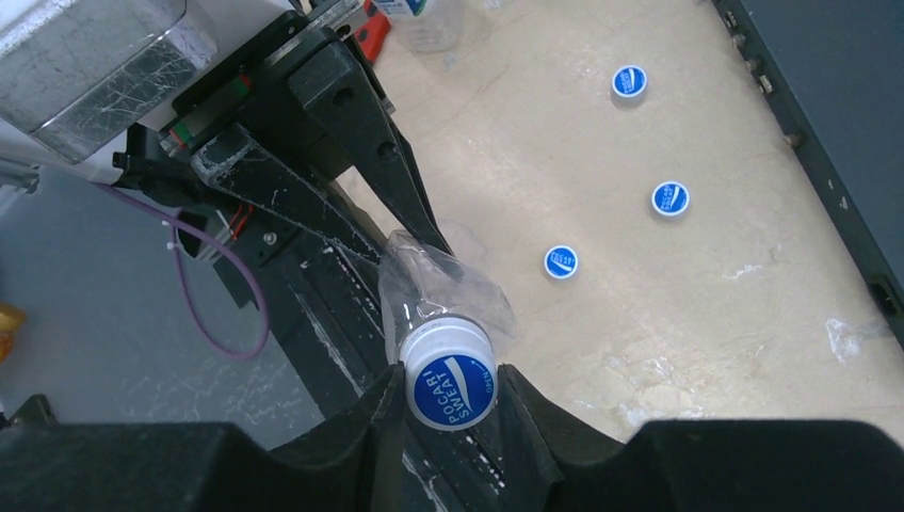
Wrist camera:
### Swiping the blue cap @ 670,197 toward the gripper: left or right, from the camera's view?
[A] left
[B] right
A

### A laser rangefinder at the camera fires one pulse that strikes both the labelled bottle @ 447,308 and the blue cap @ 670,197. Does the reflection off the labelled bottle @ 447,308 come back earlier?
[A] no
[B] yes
B

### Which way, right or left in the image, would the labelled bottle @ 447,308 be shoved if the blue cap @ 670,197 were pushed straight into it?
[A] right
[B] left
B

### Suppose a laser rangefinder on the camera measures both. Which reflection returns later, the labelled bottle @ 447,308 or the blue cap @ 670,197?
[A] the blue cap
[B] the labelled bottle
A

